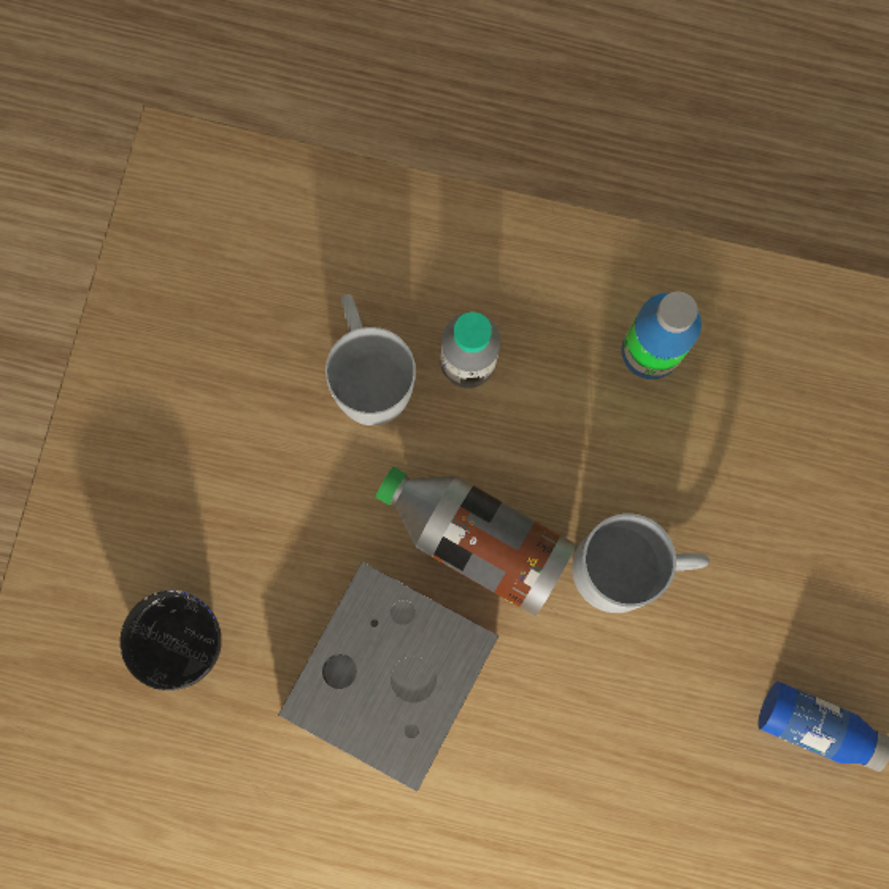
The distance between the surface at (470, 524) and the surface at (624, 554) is 15 centimeters.
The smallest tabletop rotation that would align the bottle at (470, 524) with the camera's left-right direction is 30°.
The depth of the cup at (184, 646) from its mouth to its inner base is 5 centimeters.
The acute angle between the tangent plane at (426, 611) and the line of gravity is 90°.
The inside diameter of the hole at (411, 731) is 1 centimeter.
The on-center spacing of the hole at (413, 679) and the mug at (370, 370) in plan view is 25 centimeters.
